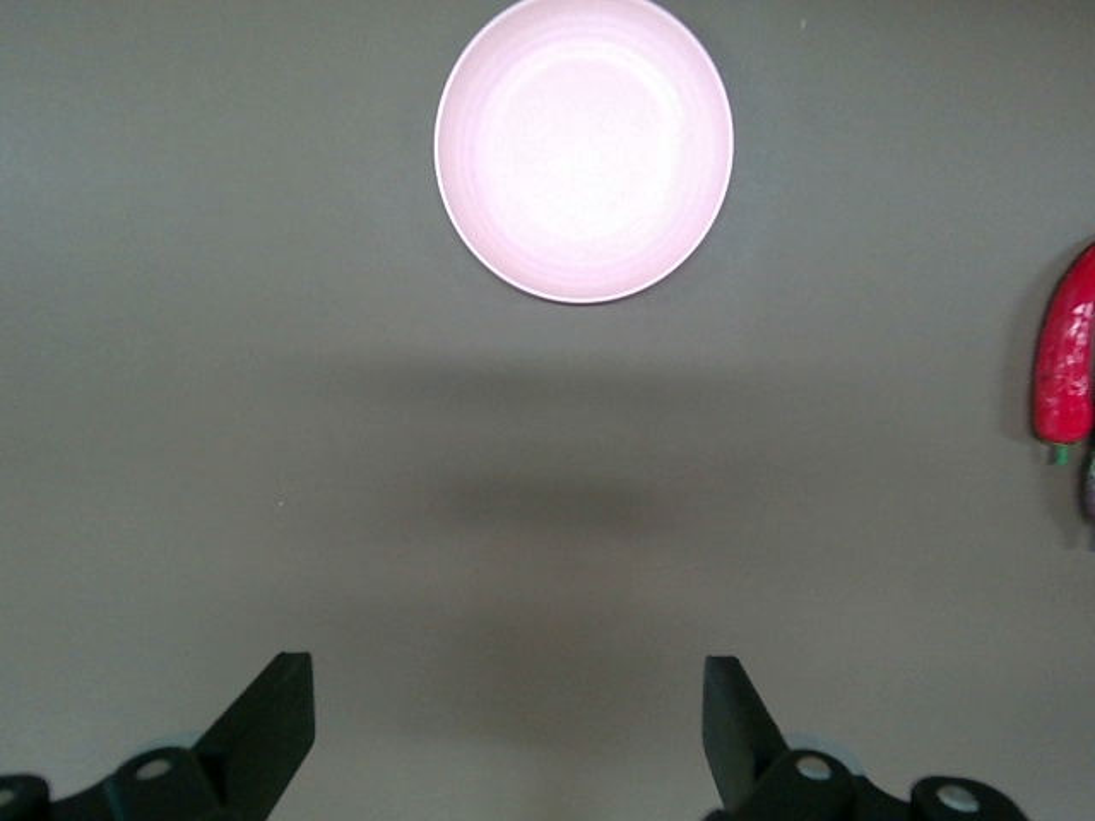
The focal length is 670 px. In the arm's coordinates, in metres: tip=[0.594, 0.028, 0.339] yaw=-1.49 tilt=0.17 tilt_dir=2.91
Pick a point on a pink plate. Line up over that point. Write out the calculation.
Pink plate: pixel (584, 147)
Spot straight below the gripper: (562, 386)
Gap right in the picture ≈ 0.017 m
Gap up in the picture ≈ 0.168 m
Picture right, in the arm's axes = (cos(yaw), sin(yaw)) = (cos(-1.49), sin(-1.49)) = (0.081, -0.997)
Picture up, in the arm's axes = (-sin(yaw), cos(yaw)) = (0.997, 0.081)
Move = gap right × picture right + gap up × picture up = 0.017 × (0.081, -0.997) + 0.168 × (0.997, 0.081) = (0.169, -0.003) m
Goal = tip + move = (0.594, 0.028) + (0.169, -0.003) = (0.763, 0.025) m
Distance to move = √(0.169² + (-0.003)²) = 0.169 m
Lined up before moving (within 0.02 m)? 0.169 ≥ 0.02, so no
